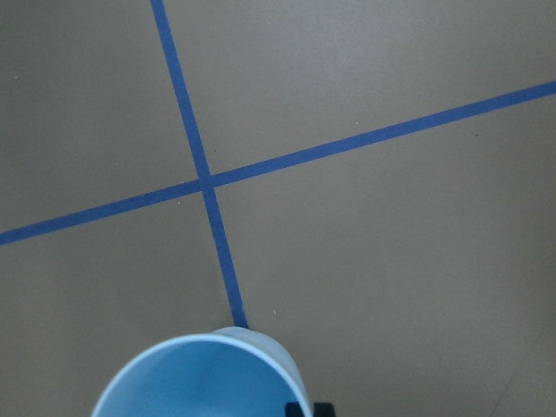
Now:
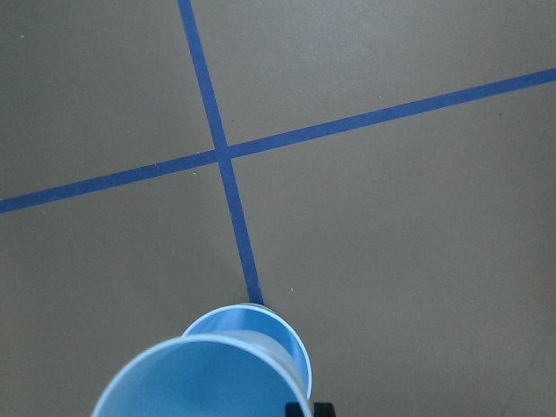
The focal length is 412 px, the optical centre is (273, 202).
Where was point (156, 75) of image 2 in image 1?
[141, 109]
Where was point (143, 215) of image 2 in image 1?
[132, 244]
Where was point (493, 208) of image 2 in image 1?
[471, 229]
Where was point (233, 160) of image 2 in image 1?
[216, 188]
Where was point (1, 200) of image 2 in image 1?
[0, 233]
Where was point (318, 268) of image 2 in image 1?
[299, 291]
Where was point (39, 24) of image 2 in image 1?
[31, 65]
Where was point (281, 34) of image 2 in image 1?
[260, 65]
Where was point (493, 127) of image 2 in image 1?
[469, 148]
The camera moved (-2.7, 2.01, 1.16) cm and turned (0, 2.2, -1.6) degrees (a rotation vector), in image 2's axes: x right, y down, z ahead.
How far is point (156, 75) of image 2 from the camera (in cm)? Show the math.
Match in image 1: (141, 109)
Lens distortion: small
Corrected for the turn = (141, 109) rotated by (0, -2.2, 1.6) degrees = (126, 104)
Parallax in x = 126 - 156 = -30 px
Pixels from centre = 126 - 273 = -147 px
Depth = (focal length * move right - pixels from centre * move ahead) / parallax = (412 * (-2.7) - (-147) * 1.16) / (-30) = (-1112.4 - (-170.52)) / (-30) = -941.88 / (-30) = 31.4 cm
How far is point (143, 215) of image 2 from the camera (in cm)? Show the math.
Match in image 1: (132, 244)
Lens distortion: small
Corrected for the turn = (132, 244) rotated by (0, -2.2, 1.6) degrees = (113, 240)
Parallax in x = 113 - 143 = -30 px
Pixels from centre = 113 - 273 = -160 px
Depth = (focal length * move right - pixels from centre * move ahead) / parallax = (412 * (-2.7) - (-160) * 1.16) / (-30) = (-1112.4 - (-185.6)) / (-30) = -926.8 / (-30) = 30.9 cm
